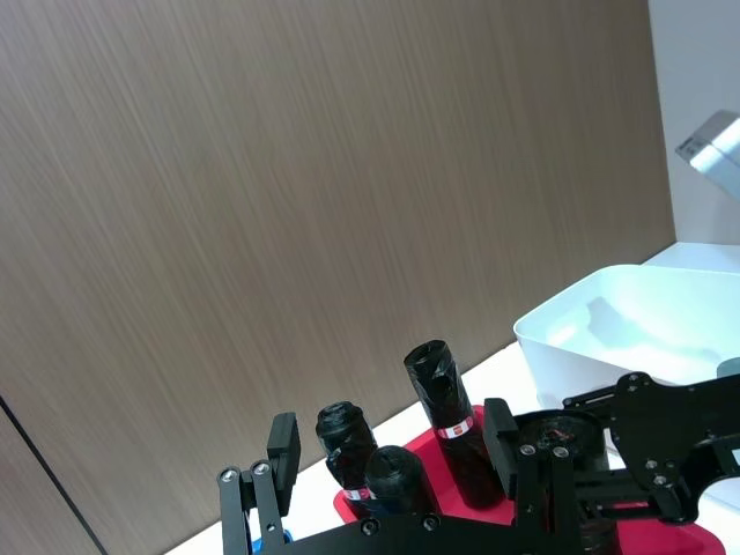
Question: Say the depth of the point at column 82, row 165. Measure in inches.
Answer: It's about 17.2 in away.

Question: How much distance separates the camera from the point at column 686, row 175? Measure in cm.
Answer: Estimated at 77.0 cm.

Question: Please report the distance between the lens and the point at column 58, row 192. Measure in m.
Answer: Approximately 0.430 m.

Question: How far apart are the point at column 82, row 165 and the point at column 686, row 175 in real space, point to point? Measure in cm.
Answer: Approximately 88.4 cm.

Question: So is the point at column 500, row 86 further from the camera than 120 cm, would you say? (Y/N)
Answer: N

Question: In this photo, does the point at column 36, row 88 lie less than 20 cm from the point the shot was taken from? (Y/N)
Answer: N

